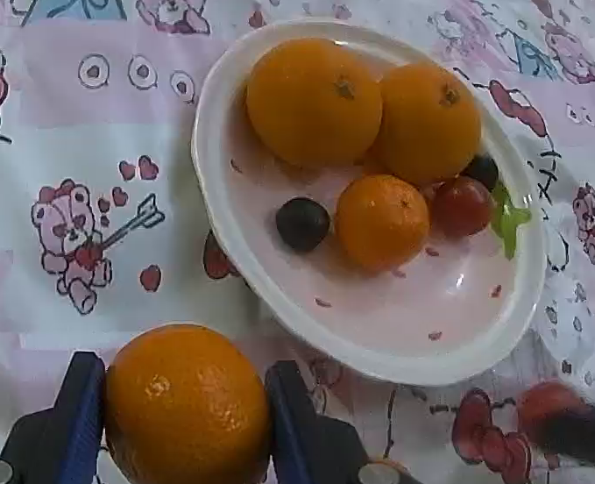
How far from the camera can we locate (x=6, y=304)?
0.563 ft

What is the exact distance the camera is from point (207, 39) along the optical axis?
25.8 centimetres

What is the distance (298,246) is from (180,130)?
0.073 meters

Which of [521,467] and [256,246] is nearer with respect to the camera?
[256,246]

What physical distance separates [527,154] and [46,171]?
28.0 cm

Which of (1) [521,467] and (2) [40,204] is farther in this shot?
(1) [521,467]

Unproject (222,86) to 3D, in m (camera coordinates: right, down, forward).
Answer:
(-0.033, -0.071, 0.239)

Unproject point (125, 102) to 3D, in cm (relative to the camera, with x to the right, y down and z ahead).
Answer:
(-7.3, -6.2, 22.2)

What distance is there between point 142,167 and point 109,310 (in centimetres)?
6.1

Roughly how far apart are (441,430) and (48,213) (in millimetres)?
202

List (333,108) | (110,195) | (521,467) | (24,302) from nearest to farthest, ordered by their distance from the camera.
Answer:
(24,302), (110,195), (333,108), (521,467)

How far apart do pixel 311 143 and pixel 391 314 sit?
0.086m

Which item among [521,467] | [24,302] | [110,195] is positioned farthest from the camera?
[521,467]

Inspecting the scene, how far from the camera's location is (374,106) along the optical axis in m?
0.239

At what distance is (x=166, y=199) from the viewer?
0.214m

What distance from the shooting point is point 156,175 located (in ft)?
0.708

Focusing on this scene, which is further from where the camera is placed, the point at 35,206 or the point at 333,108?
the point at 333,108

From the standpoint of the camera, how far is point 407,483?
8.1 cm

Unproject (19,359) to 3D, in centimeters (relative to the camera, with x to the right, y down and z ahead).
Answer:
(-9.7, 4.3, 16.9)

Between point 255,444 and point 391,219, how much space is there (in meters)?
0.145

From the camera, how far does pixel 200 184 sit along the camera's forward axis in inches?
8.16

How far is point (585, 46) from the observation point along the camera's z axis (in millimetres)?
394

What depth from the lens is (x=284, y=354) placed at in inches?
8.79
